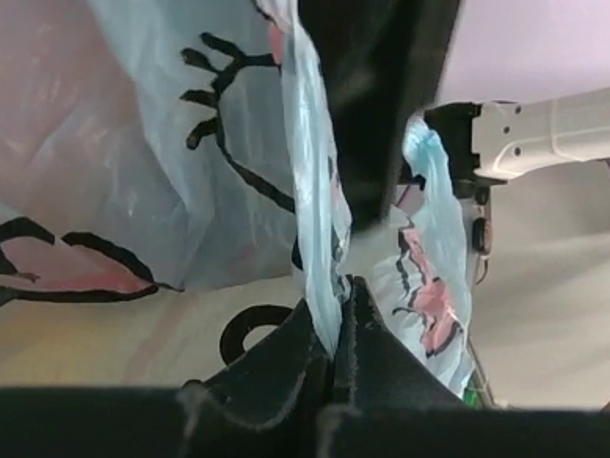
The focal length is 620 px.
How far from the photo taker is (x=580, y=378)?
66.41 inches

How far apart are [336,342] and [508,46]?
0.818 meters

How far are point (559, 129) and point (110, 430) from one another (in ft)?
1.638

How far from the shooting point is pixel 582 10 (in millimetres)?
739

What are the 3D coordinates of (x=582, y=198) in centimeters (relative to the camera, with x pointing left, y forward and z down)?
(-53.0, 112.3, -5.8)

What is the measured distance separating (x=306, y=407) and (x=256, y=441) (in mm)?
31

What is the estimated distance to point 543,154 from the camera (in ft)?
1.616

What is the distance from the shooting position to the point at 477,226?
107.3 centimetres

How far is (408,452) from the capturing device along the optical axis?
32 millimetres

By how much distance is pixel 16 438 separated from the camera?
3.4 centimetres

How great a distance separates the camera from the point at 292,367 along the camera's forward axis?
90 millimetres

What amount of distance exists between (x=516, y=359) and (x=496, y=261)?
1.607ft

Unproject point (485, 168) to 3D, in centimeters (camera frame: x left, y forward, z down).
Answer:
(-16.1, 53.6, -5.4)

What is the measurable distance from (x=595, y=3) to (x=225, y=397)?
80.7cm

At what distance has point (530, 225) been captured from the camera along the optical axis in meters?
1.231

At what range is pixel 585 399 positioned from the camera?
1790 mm

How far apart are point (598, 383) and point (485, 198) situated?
93.4 cm

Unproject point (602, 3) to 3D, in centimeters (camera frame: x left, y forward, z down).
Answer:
(-37.1, 72.2, -28.1)
